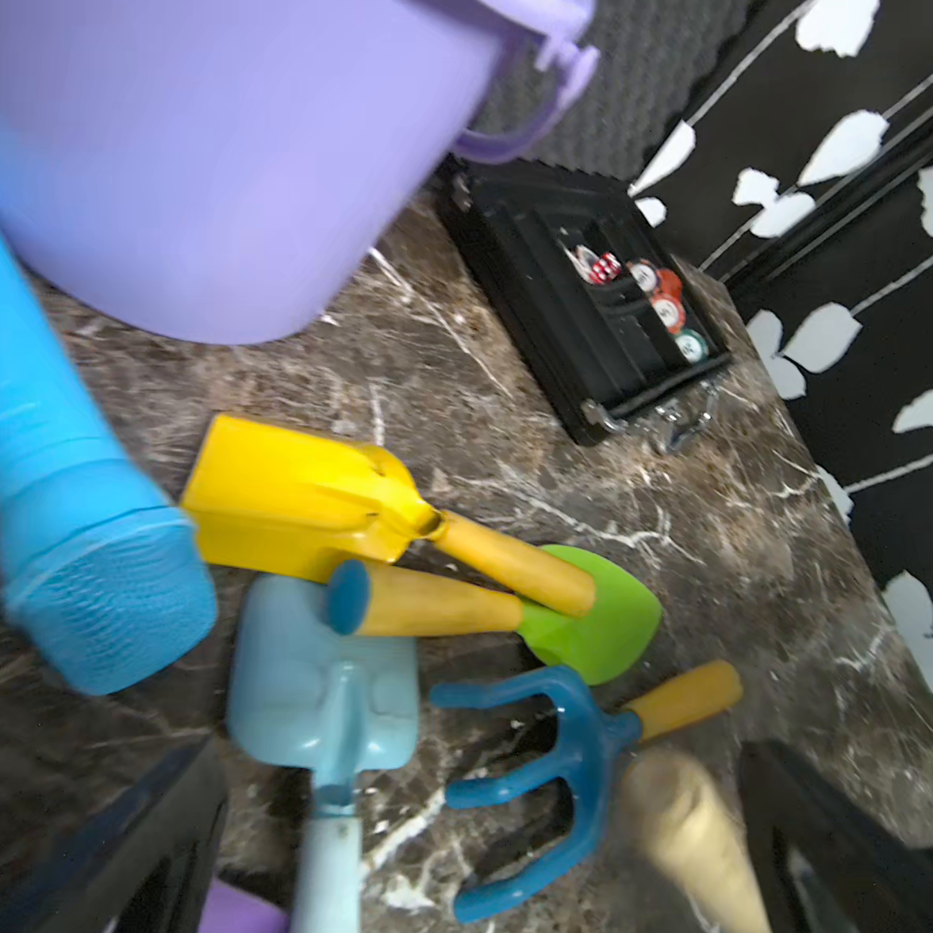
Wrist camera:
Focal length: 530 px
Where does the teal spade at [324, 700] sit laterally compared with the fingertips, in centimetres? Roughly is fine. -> Measured left/right from the fingertips, the teal spade at [324, 700] sits 5 cm to the left.
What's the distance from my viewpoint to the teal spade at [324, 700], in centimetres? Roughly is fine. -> The range from the camera to the teal spade at [324, 700] is 18 cm.
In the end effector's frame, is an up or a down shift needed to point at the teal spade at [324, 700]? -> To aim directly at the teal spade at [324, 700], the end effector must shift, in its own frame, down.
